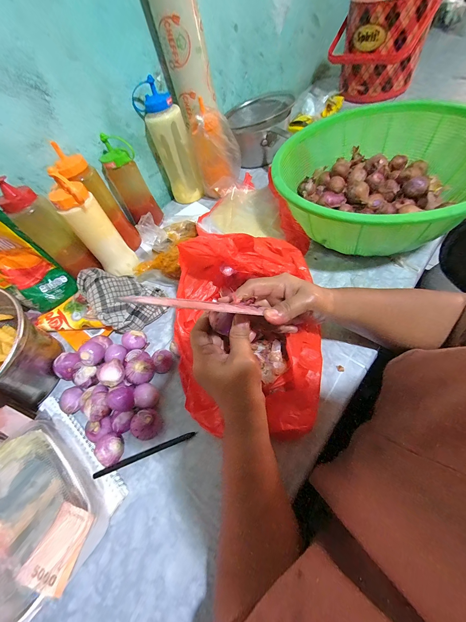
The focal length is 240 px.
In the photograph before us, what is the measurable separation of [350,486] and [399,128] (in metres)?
0.637

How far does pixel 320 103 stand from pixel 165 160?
0.514m

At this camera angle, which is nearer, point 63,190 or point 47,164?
point 63,190

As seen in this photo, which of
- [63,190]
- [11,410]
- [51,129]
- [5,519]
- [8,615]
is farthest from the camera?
[51,129]

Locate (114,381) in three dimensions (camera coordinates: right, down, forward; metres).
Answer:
(-0.173, 0.103, 0.354)

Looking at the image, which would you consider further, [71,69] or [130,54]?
[130,54]

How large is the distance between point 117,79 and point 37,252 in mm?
384

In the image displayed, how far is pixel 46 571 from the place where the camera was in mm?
238

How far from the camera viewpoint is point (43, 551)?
9.70 inches

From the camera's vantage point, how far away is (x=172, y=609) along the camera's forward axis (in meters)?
0.251

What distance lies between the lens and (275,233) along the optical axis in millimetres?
493

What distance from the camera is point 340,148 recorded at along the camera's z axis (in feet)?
1.820

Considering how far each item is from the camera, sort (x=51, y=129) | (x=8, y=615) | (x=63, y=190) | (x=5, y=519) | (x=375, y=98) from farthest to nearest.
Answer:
1. (x=375, y=98)
2. (x=51, y=129)
3. (x=63, y=190)
4. (x=5, y=519)
5. (x=8, y=615)

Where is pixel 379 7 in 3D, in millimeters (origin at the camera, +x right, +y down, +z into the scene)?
(375, -779, 625)

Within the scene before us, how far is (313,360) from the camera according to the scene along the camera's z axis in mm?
333

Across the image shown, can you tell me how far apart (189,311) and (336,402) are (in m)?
0.245

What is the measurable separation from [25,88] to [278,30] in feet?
2.422

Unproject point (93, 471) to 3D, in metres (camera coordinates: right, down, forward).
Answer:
(-0.189, 0.217, 0.329)

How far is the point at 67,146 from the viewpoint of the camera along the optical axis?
47.6 centimetres

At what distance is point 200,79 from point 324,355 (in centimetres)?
62.6

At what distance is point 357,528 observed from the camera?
0.610 ft

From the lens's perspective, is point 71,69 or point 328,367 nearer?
point 328,367

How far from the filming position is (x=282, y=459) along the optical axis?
0.998 feet
